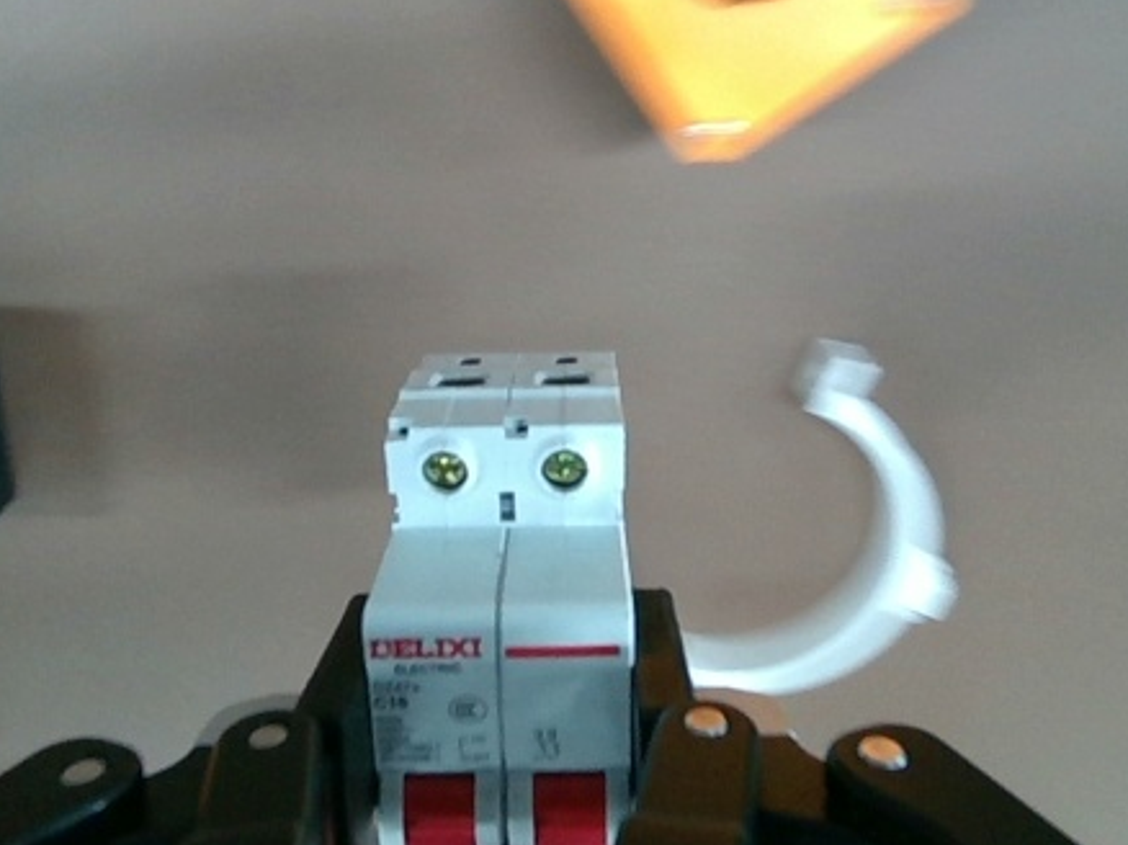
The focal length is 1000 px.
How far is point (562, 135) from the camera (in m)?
0.314
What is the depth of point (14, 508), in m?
0.356
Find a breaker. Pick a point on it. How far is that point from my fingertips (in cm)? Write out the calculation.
Where the fingertips would meet: at (509, 642), depth: about 16.4 cm
Breaker: at (498, 622), depth: about 13.2 cm
Forward = object depth - fingertip depth = 13.2 - 16.4 = -3.2 cm
Right of the fingertips: about 0.1 cm
Down from the fingertips: about -1.4 cm
Distance = sqrt(forward^2 + right^2 + down^2) = sqrt((-3.2)^2 + 0.1^2 + (-1.4)^2) = 3.5 cm
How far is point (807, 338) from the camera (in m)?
0.336
